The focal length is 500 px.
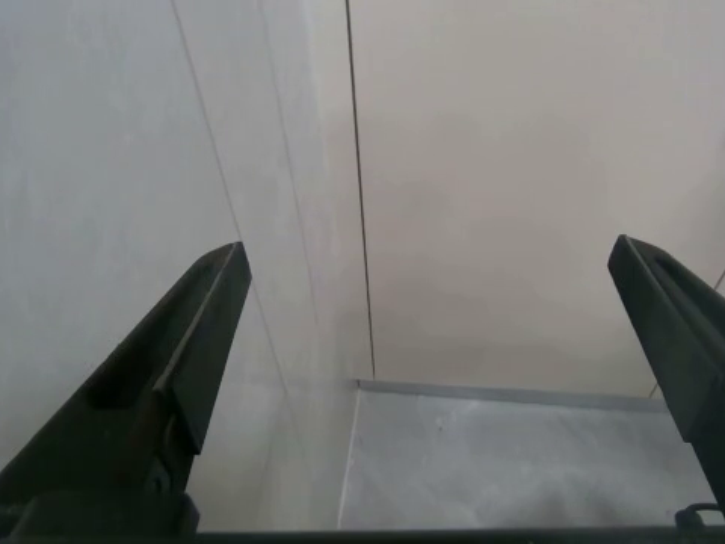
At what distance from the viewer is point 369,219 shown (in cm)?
51.4

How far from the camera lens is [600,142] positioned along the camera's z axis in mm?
426

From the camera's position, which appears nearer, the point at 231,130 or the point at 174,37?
the point at 174,37

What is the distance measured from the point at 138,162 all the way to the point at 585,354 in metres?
0.594

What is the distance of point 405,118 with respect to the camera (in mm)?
433

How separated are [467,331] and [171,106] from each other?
486 millimetres

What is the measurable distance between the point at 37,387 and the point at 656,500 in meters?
0.772

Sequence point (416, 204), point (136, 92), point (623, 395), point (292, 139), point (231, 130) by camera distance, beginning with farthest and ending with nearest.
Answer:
point (623, 395) > point (416, 204) > point (292, 139) > point (231, 130) > point (136, 92)

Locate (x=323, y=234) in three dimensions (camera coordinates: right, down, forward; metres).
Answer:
(-0.036, -0.035, 0.469)

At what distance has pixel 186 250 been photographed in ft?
0.730

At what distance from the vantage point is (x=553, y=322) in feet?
1.925

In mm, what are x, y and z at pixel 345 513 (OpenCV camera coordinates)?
(-23, 326, 662)

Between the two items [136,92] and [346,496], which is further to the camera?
[346,496]

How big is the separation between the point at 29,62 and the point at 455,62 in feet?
1.075

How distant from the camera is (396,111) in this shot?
1.410ft

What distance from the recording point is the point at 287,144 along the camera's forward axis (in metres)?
0.350

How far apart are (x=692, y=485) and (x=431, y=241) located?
1.779 feet

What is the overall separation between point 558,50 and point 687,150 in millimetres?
159

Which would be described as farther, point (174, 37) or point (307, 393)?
point (307, 393)

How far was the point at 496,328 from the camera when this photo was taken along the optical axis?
1.989 feet

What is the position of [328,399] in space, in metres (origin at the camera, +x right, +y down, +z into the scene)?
(-0.037, 0.142, 0.551)

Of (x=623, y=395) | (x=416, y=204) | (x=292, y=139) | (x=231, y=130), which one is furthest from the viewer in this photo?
(x=623, y=395)

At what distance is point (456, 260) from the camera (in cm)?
53.8
